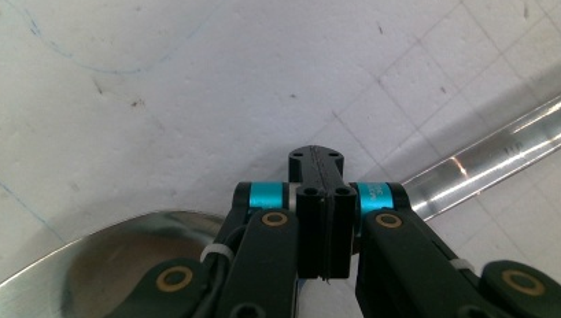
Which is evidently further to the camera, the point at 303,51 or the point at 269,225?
the point at 303,51

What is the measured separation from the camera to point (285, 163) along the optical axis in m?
0.12

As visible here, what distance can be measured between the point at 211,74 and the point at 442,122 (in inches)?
3.47

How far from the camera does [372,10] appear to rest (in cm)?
10.6

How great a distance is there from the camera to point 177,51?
0.358 ft

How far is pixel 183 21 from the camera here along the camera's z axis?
10.8 centimetres

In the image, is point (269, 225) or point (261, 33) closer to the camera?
point (269, 225)

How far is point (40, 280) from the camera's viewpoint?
102mm

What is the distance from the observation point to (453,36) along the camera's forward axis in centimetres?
10.6

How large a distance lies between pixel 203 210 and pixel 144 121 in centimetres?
4.1

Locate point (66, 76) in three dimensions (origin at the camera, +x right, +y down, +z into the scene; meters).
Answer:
(-0.080, -0.031, 0.111)

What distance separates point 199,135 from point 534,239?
0.456 ft

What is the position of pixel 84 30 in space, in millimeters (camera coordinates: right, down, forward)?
(-72, -47, 109)

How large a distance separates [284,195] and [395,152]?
0.186 feet

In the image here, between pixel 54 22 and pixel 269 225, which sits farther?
pixel 54 22

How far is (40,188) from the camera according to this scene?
11.8 cm

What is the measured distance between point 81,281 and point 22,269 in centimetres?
3.5

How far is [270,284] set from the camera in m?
0.05

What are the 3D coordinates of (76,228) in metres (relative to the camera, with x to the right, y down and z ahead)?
(-0.083, 0.028, 0.121)

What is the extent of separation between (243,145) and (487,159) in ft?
0.31

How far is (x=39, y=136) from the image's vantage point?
0.12 metres
